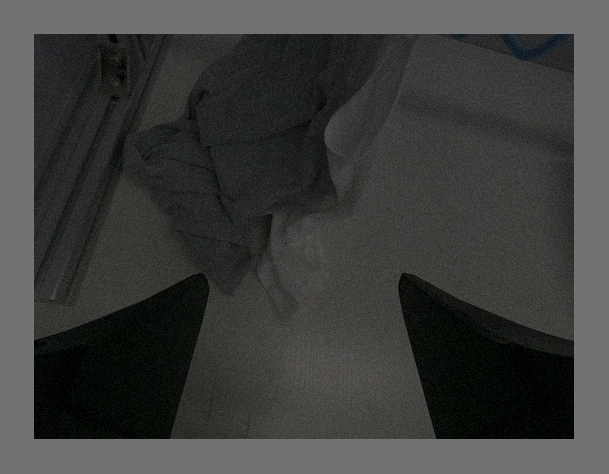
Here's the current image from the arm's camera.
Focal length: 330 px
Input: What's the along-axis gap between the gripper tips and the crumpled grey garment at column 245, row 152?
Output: 20.5 cm
